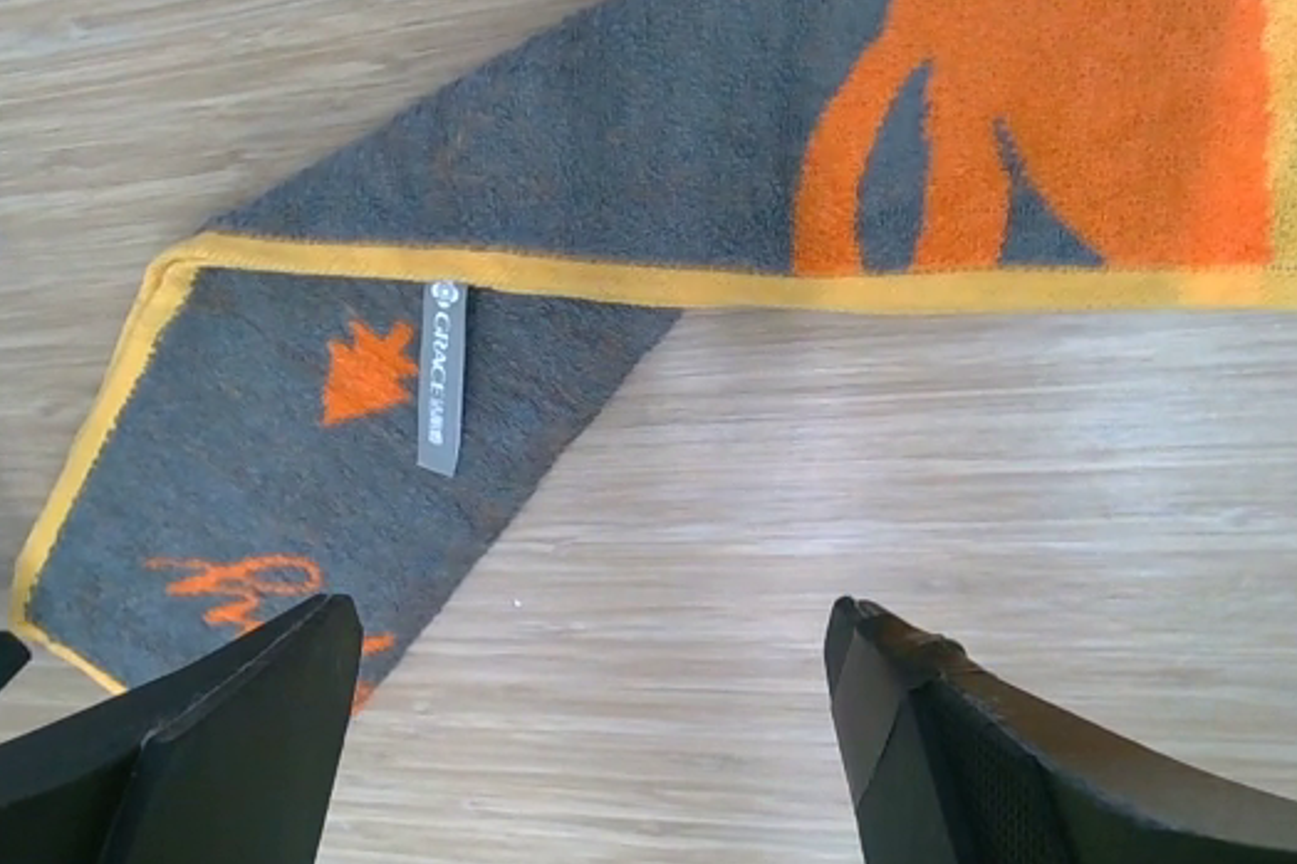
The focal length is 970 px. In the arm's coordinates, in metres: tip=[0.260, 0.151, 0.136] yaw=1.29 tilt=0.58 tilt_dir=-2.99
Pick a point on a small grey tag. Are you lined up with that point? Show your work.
Small grey tag: at (444, 315)
Where the gripper would land: (715, 415)
Offset right in the picture ≈ -0.075 m
Offset up in the picture ≈ 0.024 m
Picture right, in the arm's axes = (cos(yaw), sin(yaw)) = (cos(1.29), sin(1.29)) = (0.277, 0.961)
Picture up, in the arm's axes = (-sin(yaw), cos(yaw)) = (-0.961, 0.277)
Move = offset right × picture right + offset up × picture up = -0.075 × (0.277, 0.961) + 0.024 × (-0.961, 0.277) = (-0.044, -0.065) m
Goal = tip + move = (0.260, 0.151) + (-0.044, -0.065) = (0.216, 0.086) m
Length of the move = √((-0.044)² + (-0.065)²) = 0.078 m
Lined up (within 0.02 m)? 0.078 ≥ 0.02, so no
